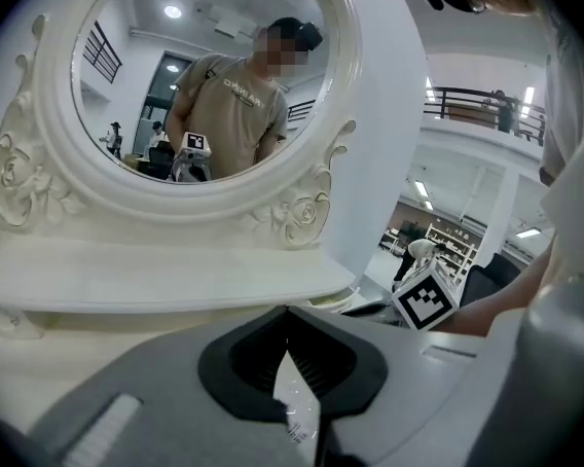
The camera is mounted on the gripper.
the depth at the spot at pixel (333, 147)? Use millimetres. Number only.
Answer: 295
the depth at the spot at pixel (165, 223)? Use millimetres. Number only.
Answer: 185
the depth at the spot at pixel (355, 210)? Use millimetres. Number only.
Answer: 476
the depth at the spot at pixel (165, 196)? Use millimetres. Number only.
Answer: 166
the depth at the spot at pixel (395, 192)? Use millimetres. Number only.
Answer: 645
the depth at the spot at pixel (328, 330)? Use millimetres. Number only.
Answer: 71
